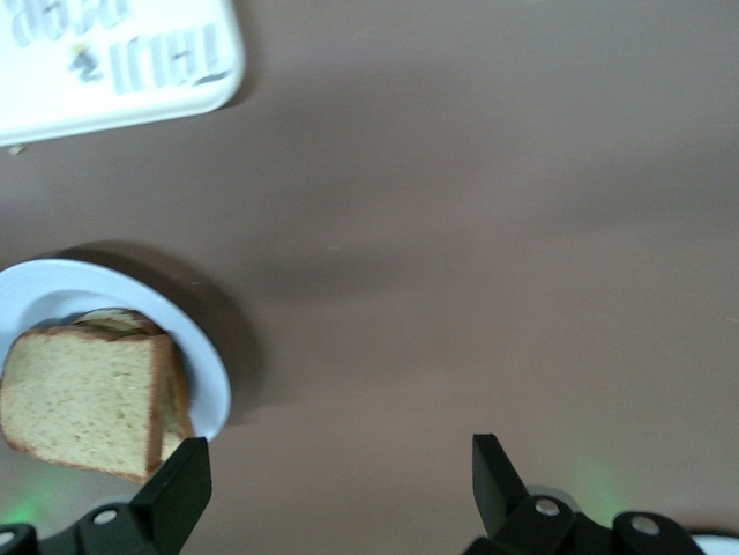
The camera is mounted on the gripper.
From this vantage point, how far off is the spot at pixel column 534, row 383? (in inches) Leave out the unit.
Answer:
15
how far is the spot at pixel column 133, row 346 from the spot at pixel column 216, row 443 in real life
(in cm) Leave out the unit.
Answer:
17
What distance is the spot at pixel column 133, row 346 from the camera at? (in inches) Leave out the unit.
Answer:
13
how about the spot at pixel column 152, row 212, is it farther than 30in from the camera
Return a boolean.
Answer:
false
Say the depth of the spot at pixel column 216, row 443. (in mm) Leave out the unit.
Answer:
459
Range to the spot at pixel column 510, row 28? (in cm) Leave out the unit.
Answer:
25
